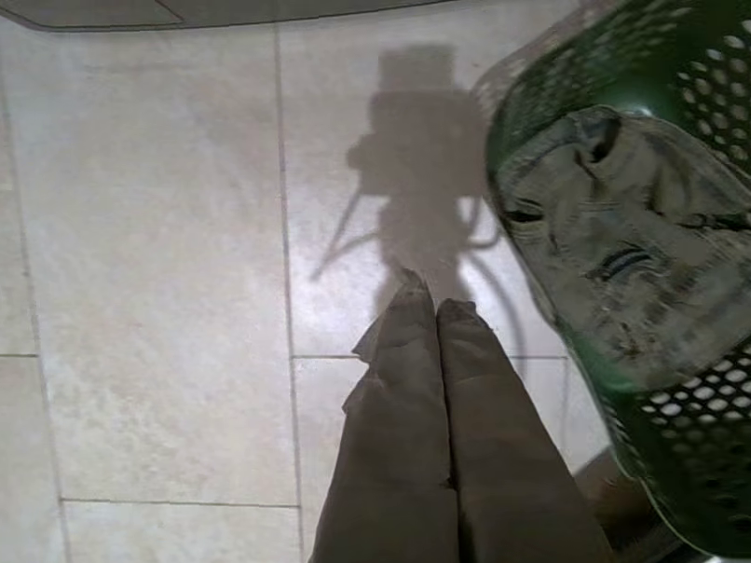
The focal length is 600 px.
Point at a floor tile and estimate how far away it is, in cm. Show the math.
Location: (143, 115)
Endpoints: (32, 268), (282, 256)
Apparent size = √((282 - 32)² + (268 - 256)²) = 250 px
Actual size ≈ 32.0 cm
Depth = focal length × actual size / apparent size = 600 × 32.0 / 250 = 76.8 cm
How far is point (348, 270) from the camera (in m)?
0.71
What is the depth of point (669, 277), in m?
0.61
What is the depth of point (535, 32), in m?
0.64
